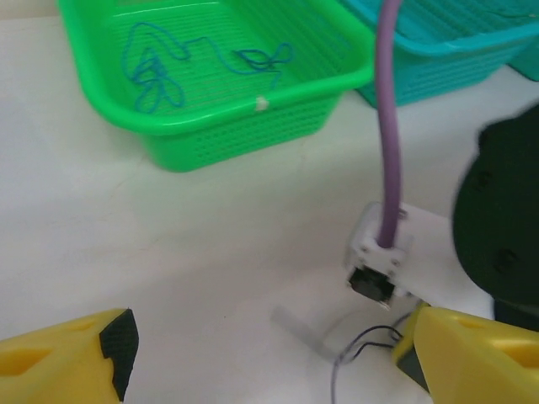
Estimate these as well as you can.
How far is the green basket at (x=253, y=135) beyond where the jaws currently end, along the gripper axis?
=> Approx. 23.2 cm.
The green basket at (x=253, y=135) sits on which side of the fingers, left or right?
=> Left.
